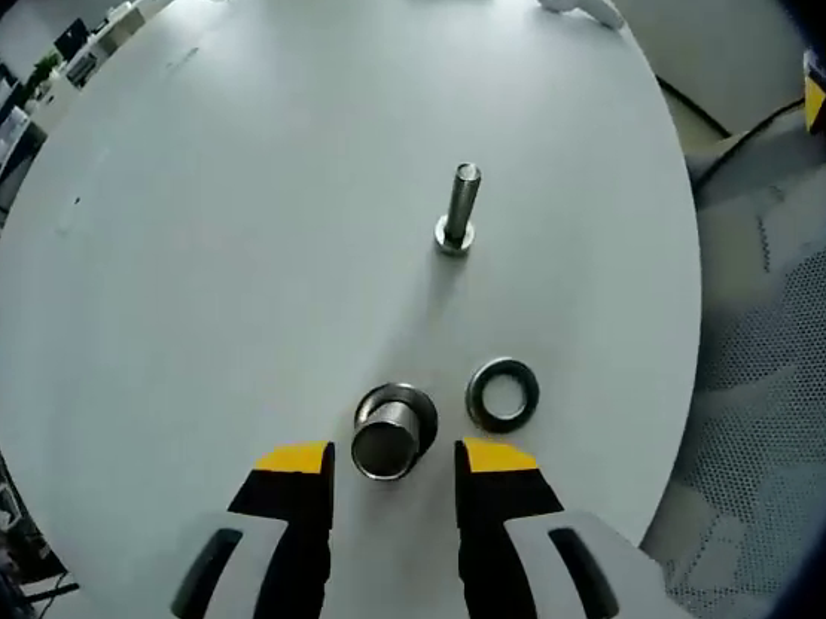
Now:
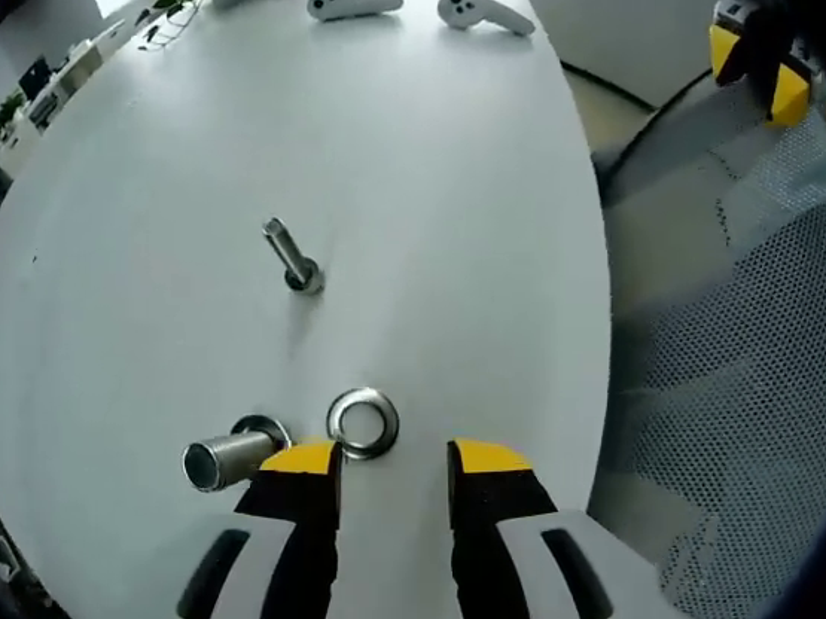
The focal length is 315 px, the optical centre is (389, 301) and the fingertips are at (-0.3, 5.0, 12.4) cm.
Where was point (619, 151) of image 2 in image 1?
[709, 159]
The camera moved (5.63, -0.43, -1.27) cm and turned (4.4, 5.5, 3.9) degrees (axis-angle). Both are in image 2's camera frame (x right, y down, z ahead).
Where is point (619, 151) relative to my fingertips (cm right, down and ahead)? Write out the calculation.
Same point in image 1: (709, 159)
Lens distortion: too large to triangulate
Depth ≈ 18.7 cm
Right of the camera ≈ 19.2 cm
Down from the camera ≈ -12.6 cm
Offset = (right, down, depth) − fingertips = (19.2, -12.6, 18.7) − (-0.3, 5.0, 12.4) = (19.5, -17.6, 6.3) cm
Is that point where the fingertips would close? no
